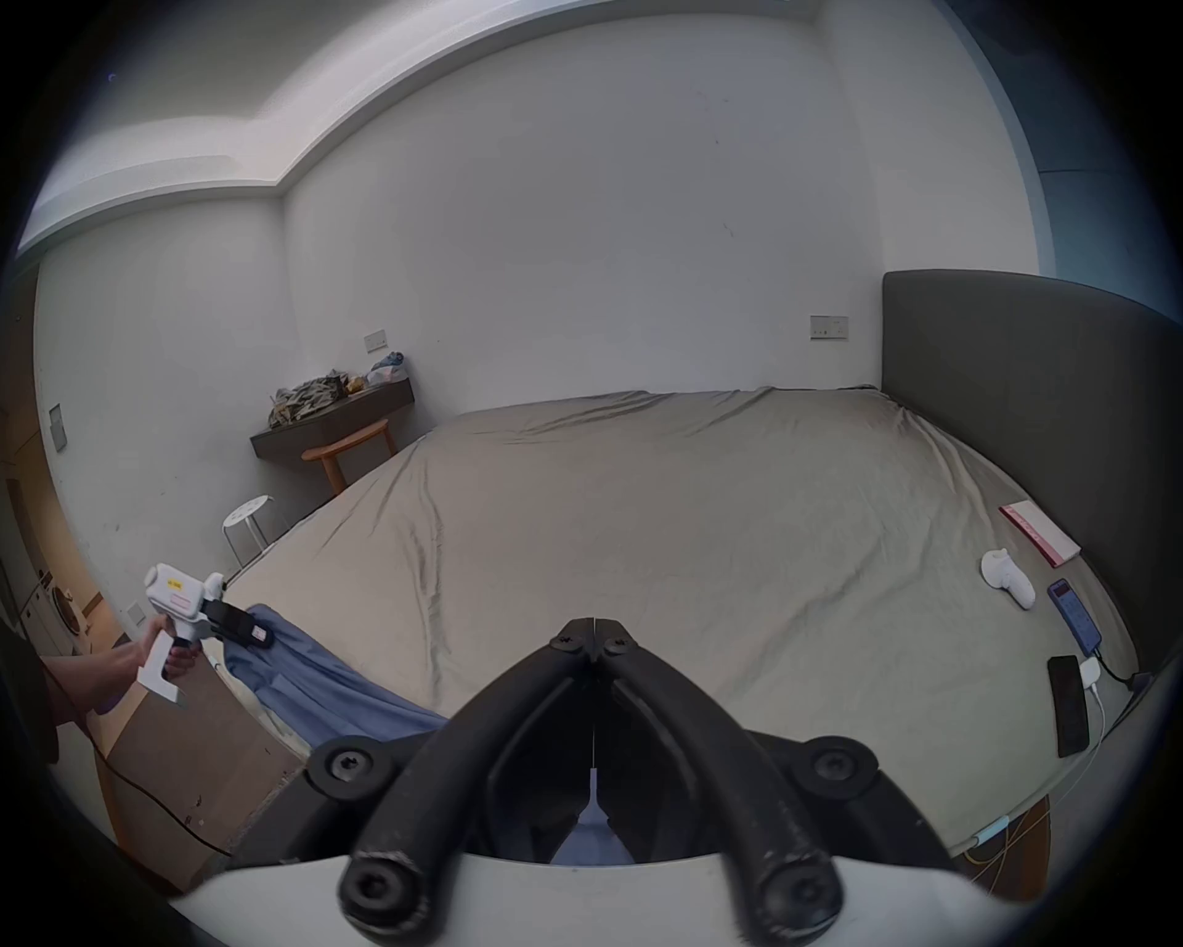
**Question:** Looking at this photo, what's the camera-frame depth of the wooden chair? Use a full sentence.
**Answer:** The distance between the camera and the wooden chair comes out to 115.5cm.

